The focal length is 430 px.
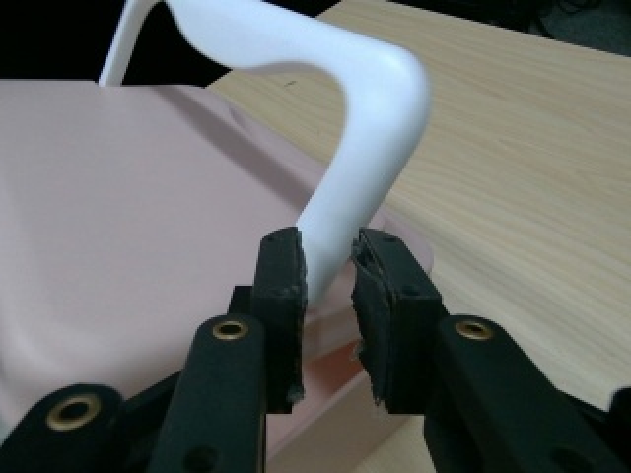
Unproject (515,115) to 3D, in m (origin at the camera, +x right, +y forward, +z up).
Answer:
(0.196, 0.431, 0.119)

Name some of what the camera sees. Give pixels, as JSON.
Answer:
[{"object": "white handle", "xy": [348, 97]}]

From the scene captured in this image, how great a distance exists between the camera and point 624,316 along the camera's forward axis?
0.962 feet

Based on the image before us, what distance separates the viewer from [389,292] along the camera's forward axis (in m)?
0.078

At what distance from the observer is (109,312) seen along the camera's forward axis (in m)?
0.106

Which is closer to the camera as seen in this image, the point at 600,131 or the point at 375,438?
the point at 375,438

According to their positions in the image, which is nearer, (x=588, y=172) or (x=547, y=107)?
(x=588, y=172)

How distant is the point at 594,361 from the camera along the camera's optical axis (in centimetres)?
28.0

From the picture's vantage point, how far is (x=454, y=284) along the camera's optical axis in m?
0.332

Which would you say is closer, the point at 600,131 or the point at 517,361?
the point at 517,361

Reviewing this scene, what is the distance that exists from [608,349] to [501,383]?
279 mm

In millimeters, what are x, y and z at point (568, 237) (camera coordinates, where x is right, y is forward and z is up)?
(193, 337, -1)

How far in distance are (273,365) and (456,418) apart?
3.2 centimetres

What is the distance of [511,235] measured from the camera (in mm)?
349

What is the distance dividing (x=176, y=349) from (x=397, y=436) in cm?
22.0

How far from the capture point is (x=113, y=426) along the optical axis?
0.055 m

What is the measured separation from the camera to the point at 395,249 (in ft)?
0.309

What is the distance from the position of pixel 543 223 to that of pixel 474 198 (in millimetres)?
57
